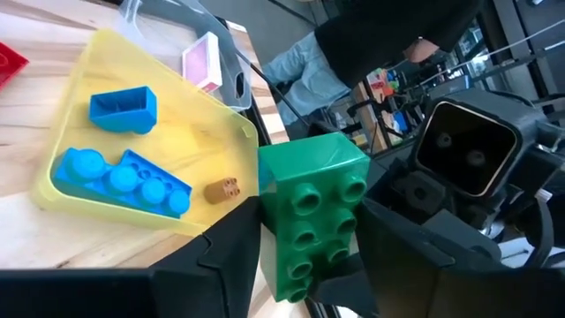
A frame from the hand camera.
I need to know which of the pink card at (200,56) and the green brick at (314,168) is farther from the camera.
The pink card is the more distant one.
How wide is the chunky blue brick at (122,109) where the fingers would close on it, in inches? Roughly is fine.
Close to 2 inches.
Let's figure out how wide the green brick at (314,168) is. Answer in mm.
Something like 30 millimeters.
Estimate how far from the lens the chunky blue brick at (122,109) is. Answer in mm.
I'd estimate 319 millimeters.
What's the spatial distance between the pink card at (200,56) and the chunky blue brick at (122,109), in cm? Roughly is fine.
approx 17 centimeters
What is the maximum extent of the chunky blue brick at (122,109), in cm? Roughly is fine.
7 centimeters.
